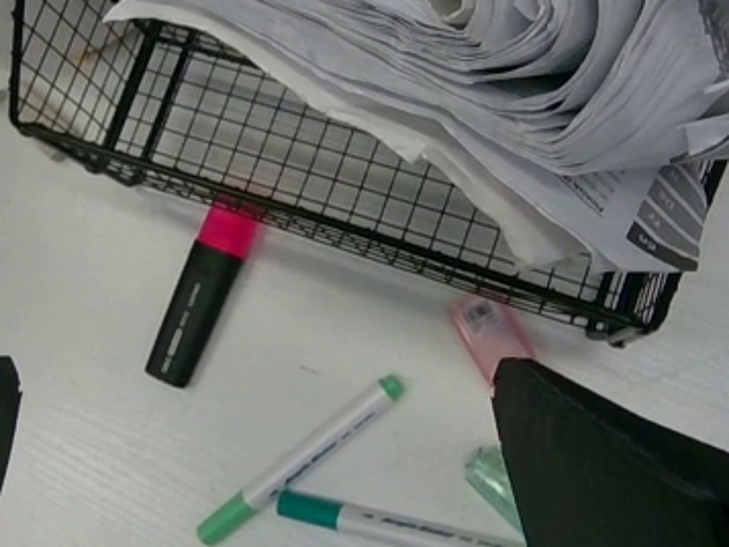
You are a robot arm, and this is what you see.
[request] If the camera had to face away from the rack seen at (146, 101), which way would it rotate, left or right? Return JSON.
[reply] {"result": "right"}
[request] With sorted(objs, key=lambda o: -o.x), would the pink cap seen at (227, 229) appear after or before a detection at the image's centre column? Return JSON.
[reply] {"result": "after"}
